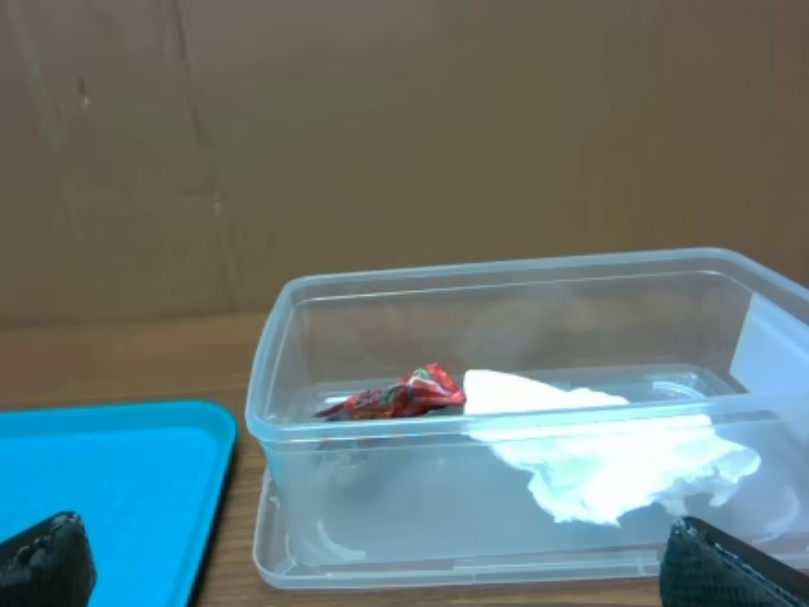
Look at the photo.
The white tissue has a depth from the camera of 295 millimetres.
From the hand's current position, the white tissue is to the right.
